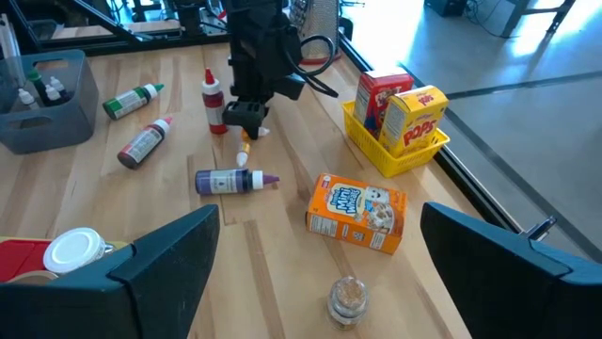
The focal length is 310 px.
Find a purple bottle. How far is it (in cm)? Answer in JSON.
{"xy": [218, 182], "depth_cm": 43.5}
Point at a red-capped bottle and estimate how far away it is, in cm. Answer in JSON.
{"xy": [212, 90], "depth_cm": 49.0}
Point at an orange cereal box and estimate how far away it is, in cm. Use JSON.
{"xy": [356, 213], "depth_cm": 38.9}
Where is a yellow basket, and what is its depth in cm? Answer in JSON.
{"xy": [391, 166], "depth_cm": 46.2}
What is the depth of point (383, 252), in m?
0.400
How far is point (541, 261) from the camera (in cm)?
6.4
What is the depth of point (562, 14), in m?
2.810
